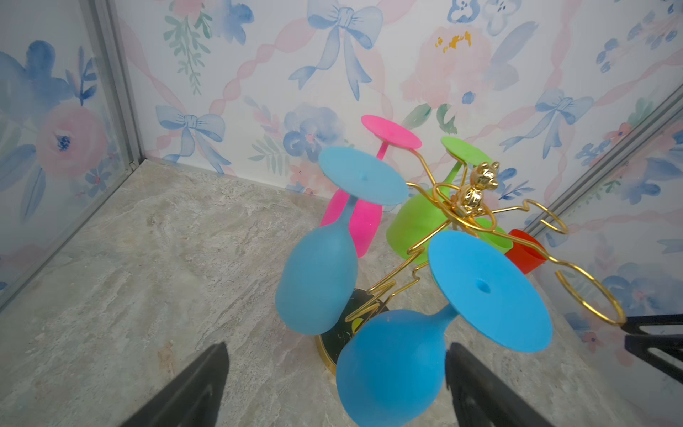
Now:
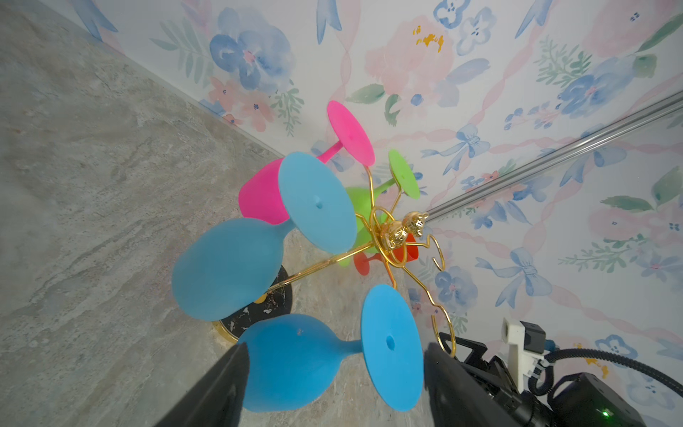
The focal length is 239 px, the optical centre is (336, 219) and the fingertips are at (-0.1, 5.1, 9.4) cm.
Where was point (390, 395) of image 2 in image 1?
[507, 338]
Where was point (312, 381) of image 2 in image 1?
[414, 366]
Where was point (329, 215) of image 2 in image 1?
[376, 183]
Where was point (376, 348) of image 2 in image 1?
[468, 297]
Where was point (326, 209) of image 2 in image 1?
[372, 180]
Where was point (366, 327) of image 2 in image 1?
[443, 280]
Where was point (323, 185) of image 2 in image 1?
[366, 164]
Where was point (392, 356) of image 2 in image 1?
[492, 299]
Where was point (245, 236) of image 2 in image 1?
[320, 240]
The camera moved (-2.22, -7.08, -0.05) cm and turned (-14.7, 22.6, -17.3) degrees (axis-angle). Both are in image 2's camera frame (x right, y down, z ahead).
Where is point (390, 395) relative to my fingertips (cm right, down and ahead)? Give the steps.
Same point in image 1: (507, 338)
Lens distortion: small
With the camera's turn undone = (507, 338) rotated by (14.7, -22.6, 17.3) degrees = (360, 280)
Disparity in y = 280 − 395 = -115 px
Pixels from centre = 280 − 219 = 61 px
Depth = (focal length × move down − pixels from centre × move ahead) / disparity = (239 × (-7.08) − 61 × (-0.05)) / (-115) = (-1692.12 − (-3.05)) / (-115) = -1689.07 / (-115) = 14.7 cm
Right of the camera ≈ 3.4 cm
Down from the camera ≈ 10.1 cm
From the fingertips = (right, down, depth) − fingertips = (3.4, 10.1, 14.7) − (-0.1, 5.1, 9.4) = (3.5, 5.0, 5.3) cm
If I closed now, would that point be between the fingertips? no
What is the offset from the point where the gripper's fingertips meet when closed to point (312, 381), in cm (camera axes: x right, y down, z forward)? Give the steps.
Same point in image 1: (414, 366)
Lens distortion: small
With the camera's turn undone = (414, 366) rotated by (14.7, -22.6, 17.3) degrees = (282, 291)
Disparity in y = 291 − 381 = -90 px
Pixels from centre = 291 − 219 = 72 px
Depth = (focal length × move down − pixels from centre × move ahead) / disparity = (239 × (-7.08) − 72 × (-0.05)) / (-90) = (-1692.12 − (-3.6)) / (-90) = -1688.52 / (-90) = 18.8 cm
Right of the camera ≈ -1.9 cm
Down from the camera ≈ 11.9 cm
From the fingertips = (right, down, depth) − fingertips = (-1.9, 11.9, 18.8) − (-0.1, 5.1, 9.4) = (-1.8, 6.8, 9.4) cm
If I closed now, would that point be between the fingertips? no
